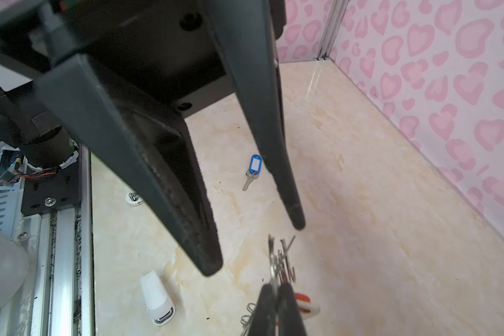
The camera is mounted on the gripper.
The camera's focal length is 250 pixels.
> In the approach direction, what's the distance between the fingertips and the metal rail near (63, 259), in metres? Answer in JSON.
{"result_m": 0.186}
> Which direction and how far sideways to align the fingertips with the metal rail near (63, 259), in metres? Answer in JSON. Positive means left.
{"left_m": 0.287}
